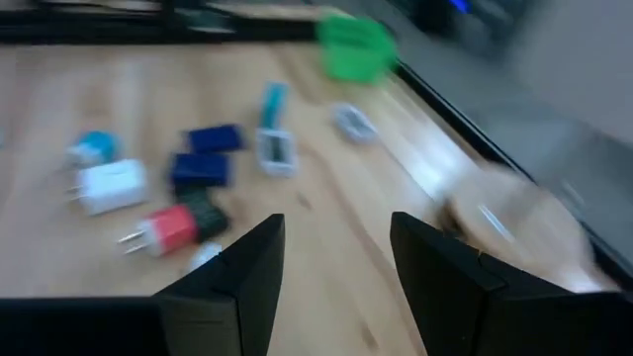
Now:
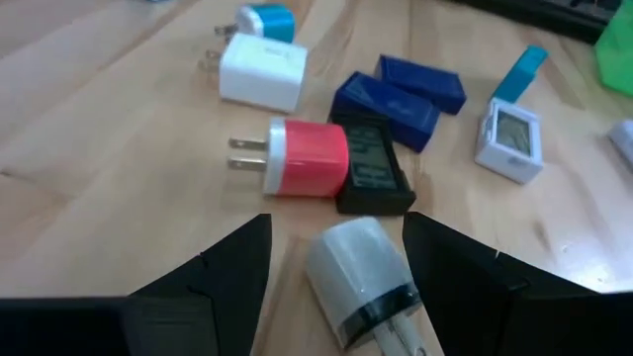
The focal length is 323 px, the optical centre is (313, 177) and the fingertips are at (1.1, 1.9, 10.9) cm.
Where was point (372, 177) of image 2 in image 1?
[209, 219]
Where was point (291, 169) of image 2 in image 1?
[164, 240]
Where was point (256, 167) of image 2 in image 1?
[142, 246]
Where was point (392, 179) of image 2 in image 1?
[220, 214]
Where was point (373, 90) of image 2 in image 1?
[191, 164]
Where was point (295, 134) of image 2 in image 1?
[158, 223]
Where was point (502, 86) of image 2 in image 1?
[264, 119]
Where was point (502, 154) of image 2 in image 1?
[273, 167]
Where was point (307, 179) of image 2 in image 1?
[174, 240]
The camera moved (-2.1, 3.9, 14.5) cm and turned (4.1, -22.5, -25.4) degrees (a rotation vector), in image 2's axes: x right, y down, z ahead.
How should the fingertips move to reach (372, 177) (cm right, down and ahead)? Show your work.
Match in image 1: (209, 219)
Lens distortion: small
Without the rotation = (209, 219) rotated by (-4.1, 22.5, 25.4) degrees = (323, 220)
Disparity in x = 323 - 372 = -49 px
Pixels from centre = 323 - 313 = 10 px
Depth = (focal length · move right - pixels from centre · move ahead) / disparity = (323 · (-2.1) - 10 · 14.5) / (-49) = (-678.3 - 145) / (-49) = -823.3 / (-49) = 16.8 cm
Right of the camera = (x - centre x) · depth / focal length = (372 - 313) · 16.8 / 323 = 3.1 cm
Down from the camera = (y - centre y) · depth / focal length = (177 - 177) · 16.8 / 323 = 0.0 cm
From the fingertips = (right, down, depth) - fingertips = (3.1, 0.0, 16.8) - (1.1, 1.9, 10.9) = (2.0, -1.9, 5.9) cm
Between the fingers? no
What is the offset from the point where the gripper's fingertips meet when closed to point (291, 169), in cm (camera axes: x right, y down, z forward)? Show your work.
Match in image 1: (164, 240)
Lens distortion: small
Without the rotation = (164, 240) rotated by (-4.1, 22.5, 25.4) degrees = (280, 218)
Disparity in y = 218 - 169 = 49 px
Pixels from centre = 218 - 177 = 41 px
Depth = (focal length · move down - pixels from centre · move ahead) / disparity = (323 · 3.9 - 41 · 14.5) / 49 = (1259.7 - 594.5) / 49 = 665.2 / 49 = 13.6 cm
Right of the camera = (x - centre x) · depth / focal length = (291 - 313) · 13.6 / 323 = -0.9 cm
Down from the camera = (y - centre y) · depth / focal length = (169 - 177) · 13.6 / 323 = -0.3 cm
From the fingertips = (right, down, depth) - fingertips = (-0.9, -0.3, 13.6) - (1.1, 1.9, 10.9) = (-2.0, -2.2, 2.7) cm
Between the fingers? no
